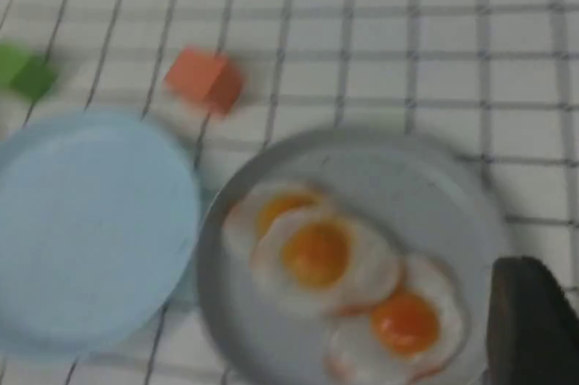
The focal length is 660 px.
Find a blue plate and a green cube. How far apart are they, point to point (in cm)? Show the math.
Blue plate: pixel (67, 227), depth ≈ 45.2 cm
Green cube: pixel (12, 68), depth ≈ 48.5 cm
Offset across the image ≈ 12.4 cm
Depth offset = 48.5 - 45.2 = 3.3 cm
Distance = sqrt(offset across the image^2 + depth offset^2) = sqrt(12.4^2 + 3.3^2) = 12.8 cm
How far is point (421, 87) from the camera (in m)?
0.444
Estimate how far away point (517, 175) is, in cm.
40.2
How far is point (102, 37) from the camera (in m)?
0.527
